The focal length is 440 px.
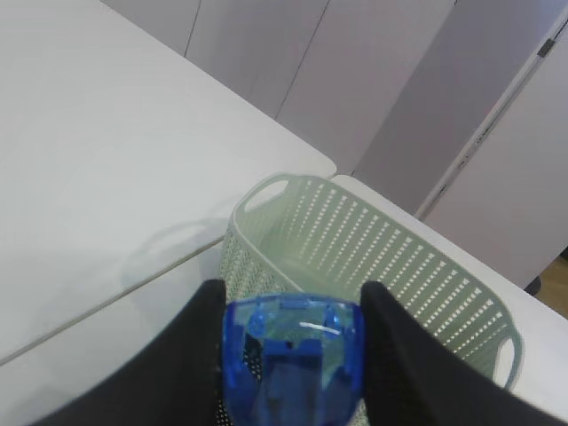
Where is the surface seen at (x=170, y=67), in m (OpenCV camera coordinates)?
(-0.186, -0.215, 0.715)

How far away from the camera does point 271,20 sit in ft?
4.568

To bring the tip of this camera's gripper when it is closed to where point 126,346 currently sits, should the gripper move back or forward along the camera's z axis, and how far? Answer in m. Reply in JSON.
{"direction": "forward", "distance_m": 0.174}

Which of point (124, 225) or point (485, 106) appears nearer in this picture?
point (124, 225)

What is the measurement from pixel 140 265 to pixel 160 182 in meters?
0.124

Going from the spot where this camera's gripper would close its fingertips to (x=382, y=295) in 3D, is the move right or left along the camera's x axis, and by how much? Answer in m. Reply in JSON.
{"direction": "right", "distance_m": 0.022}

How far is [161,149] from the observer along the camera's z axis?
50.8 centimetres

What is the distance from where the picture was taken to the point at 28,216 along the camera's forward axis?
0.351m

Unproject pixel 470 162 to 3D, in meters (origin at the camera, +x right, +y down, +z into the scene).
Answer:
(0.548, -0.106, 1.296)

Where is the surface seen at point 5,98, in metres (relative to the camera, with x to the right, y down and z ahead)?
(-0.295, -0.106, 0.466)

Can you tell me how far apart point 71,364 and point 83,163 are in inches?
8.72

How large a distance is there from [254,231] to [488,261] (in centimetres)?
122.9

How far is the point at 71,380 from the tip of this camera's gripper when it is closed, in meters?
0.207

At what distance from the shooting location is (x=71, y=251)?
340mm

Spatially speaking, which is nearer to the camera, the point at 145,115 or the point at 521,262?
the point at 145,115

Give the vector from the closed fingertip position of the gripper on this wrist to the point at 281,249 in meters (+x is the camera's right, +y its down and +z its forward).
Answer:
(-0.005, 0.018, 0.300)

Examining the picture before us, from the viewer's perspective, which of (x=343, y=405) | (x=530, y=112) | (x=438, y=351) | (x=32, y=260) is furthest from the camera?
(x=530, y=112)

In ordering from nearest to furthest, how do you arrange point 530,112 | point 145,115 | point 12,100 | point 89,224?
point 89,224 → point 12,100 → point 145,115 → point 530,112

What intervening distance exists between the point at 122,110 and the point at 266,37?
98.6 centimetres

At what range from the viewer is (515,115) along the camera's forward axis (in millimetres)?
1210

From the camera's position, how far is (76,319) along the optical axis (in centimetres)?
29.8

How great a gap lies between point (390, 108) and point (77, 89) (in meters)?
1.245

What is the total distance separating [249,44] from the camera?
1377mm

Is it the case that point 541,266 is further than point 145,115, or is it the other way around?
point 541,266

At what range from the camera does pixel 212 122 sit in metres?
0.618

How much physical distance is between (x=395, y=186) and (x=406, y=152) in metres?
0.125

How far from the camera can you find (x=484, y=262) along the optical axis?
4.567ft
